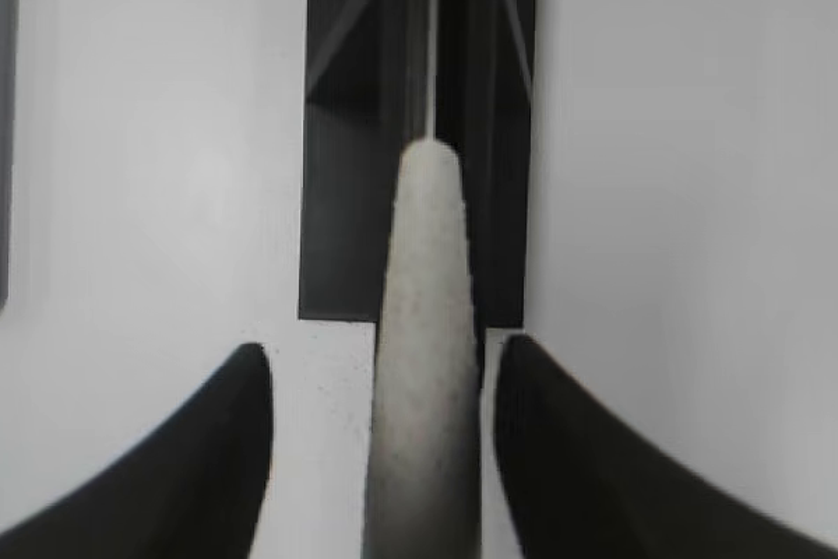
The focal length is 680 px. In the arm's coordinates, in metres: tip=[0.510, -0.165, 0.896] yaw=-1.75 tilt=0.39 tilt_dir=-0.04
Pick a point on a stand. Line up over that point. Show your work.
Stand: at (351, 151)
Where the gripper would land: (387, 395)
Error right in the image ~ -0.016 m
Error up in the image ~ 0.055 m
Image right, in the arm's axes = (cos(yaw), sin(yaw)) = (cos(-1.75), sin(-1.75)) = (-0.178, -0.984)
Image up, in the arm's axes = (-sin(yaw), cos(yaw)) = (0.984, -0.178)
Move = error right * image right + error up * image up = -0.016 * (-0.178, -0.984) + 0.055 * (0.984, -0.178) = (0.057, 0.006) m
Goal = tip + move = (0.510, -0.165) + (0.057, 0.006) = (0.567, -0.159) m
Length of the move = sqrt(0.057**2 + 0.006**2) = 0.057 m
Lined up to begin with (within 0.02 m)? 0.057 >= 0.02, so no
